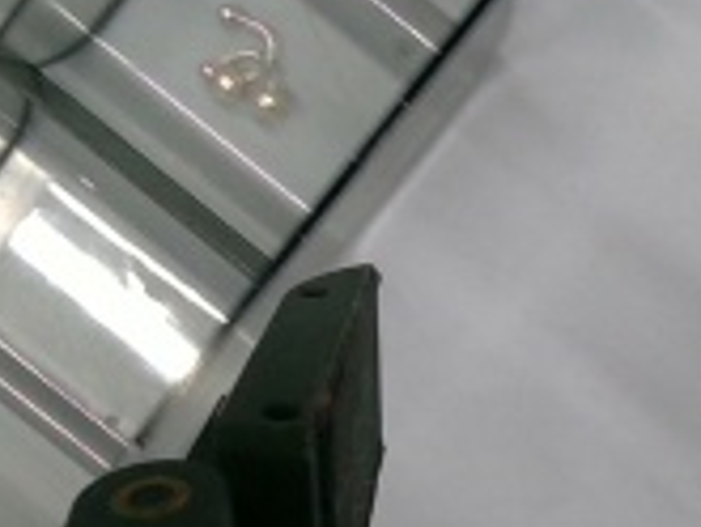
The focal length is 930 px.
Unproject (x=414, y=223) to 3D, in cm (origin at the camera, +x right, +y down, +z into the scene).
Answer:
(1.2, -0.7, 17.1)

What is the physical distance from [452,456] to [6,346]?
8.7cm

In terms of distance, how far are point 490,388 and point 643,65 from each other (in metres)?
0.065

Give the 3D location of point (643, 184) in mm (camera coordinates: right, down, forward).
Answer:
(53, -14, 163)

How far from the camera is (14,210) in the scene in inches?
7.19

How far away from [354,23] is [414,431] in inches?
2.98

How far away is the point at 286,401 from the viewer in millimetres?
74

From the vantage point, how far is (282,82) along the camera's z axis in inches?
6.82

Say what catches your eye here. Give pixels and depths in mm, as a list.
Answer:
- small metal hook [244,65]: 174 mm

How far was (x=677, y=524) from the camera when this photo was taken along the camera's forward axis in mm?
164

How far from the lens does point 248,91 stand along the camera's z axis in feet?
0.572

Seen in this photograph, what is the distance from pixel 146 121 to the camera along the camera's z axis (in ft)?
0.583

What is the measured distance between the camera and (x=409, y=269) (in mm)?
171

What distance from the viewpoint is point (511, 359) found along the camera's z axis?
6.64 inches
